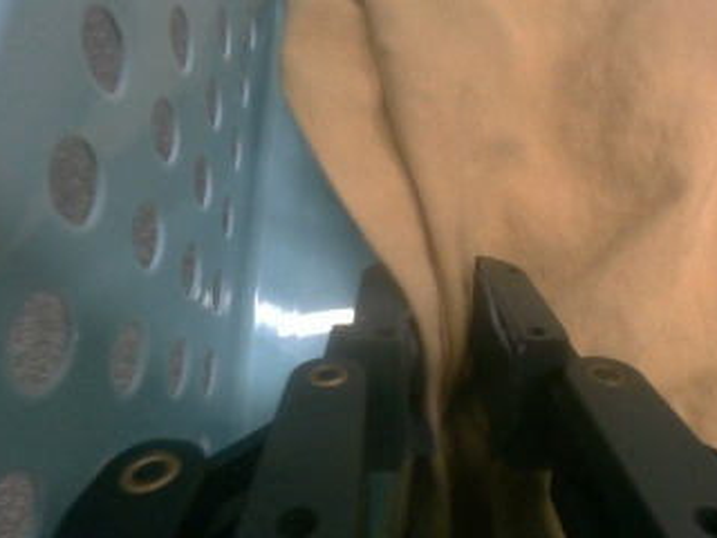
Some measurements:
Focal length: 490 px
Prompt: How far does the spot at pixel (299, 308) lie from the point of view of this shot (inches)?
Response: 4.4 inches

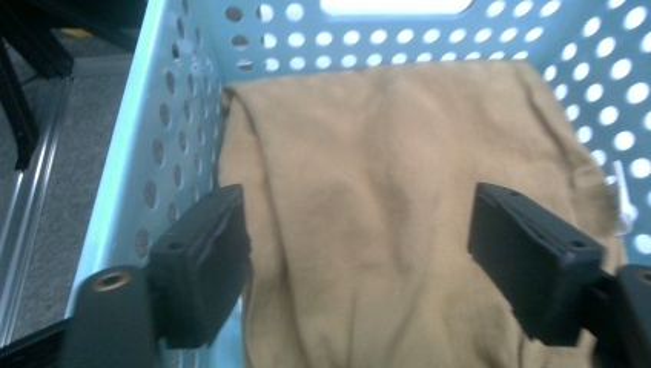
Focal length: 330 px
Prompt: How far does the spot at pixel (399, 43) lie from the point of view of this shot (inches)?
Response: 7.4 inches

